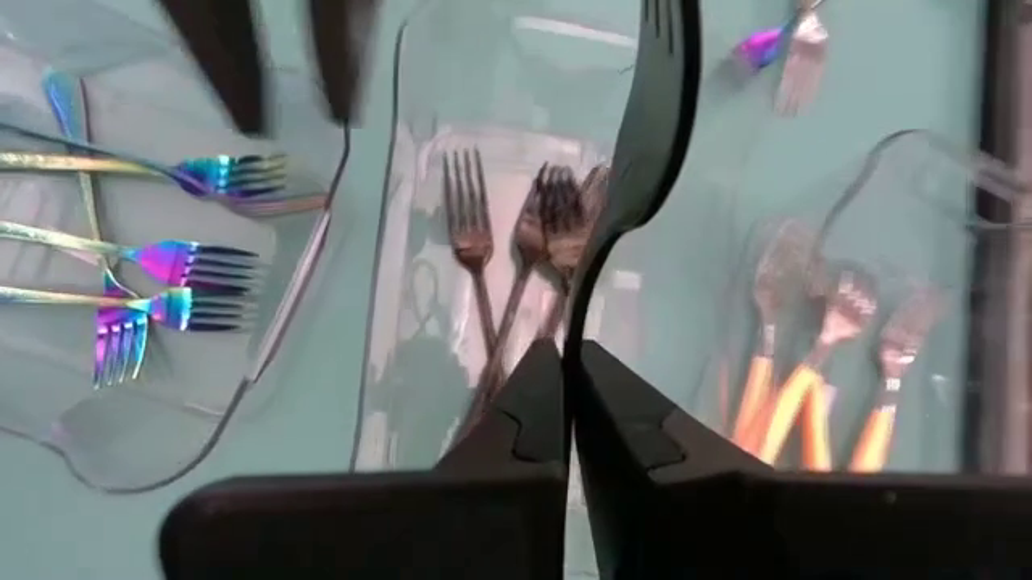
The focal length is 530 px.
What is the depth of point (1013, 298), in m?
0.374
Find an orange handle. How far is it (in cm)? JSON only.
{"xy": [876, 435], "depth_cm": 34.1}
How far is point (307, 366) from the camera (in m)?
0.295
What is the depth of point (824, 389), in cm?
34.8
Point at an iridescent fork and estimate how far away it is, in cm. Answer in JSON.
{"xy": [220, 268], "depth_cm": 29.1}
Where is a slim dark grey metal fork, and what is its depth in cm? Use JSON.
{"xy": [468, 211], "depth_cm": 32.2}
